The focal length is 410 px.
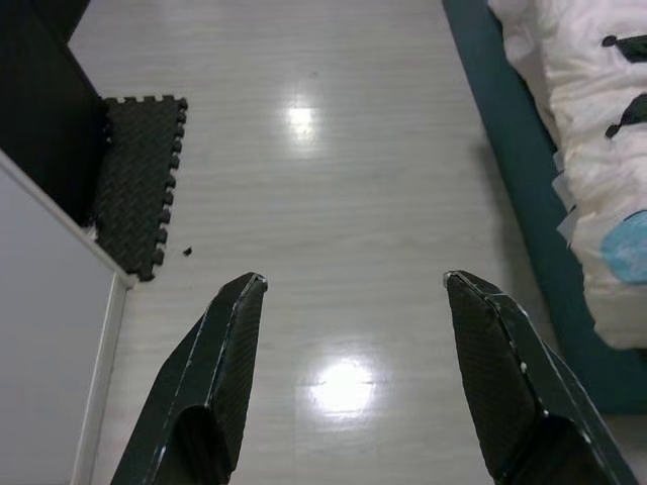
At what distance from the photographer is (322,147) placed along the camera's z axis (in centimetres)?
110.7

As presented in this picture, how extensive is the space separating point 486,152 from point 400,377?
647 mm

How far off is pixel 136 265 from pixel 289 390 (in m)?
0.424

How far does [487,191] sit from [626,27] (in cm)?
46.9

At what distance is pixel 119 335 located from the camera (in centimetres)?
83.3

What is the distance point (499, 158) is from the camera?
101.9 cm

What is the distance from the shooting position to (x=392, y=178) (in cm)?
104.0

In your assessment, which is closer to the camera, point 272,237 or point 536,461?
point 536,461

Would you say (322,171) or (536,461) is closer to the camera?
(536,461)

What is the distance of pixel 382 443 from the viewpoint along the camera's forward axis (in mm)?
738

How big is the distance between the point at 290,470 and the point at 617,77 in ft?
2.600

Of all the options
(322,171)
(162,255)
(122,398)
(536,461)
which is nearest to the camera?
(536,461)

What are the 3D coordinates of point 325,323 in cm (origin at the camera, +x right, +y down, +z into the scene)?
(-0.5, 16.9, 84.3)

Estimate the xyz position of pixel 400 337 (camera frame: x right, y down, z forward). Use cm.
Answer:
(14.8, 19.5, 82.9)

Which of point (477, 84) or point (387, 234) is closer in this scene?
point (387, 234)

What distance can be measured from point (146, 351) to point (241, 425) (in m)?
0.828

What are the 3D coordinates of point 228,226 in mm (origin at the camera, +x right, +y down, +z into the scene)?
(-229, -33, 964)

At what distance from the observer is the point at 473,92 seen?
119.0cm

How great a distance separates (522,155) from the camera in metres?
0.890

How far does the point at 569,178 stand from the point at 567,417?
626 millimetres

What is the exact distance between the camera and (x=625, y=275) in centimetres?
50.3

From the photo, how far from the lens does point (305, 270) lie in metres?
0.900

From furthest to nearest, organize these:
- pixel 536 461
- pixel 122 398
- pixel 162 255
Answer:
pixel 162 255
pixel 122 398
pixel 536 461
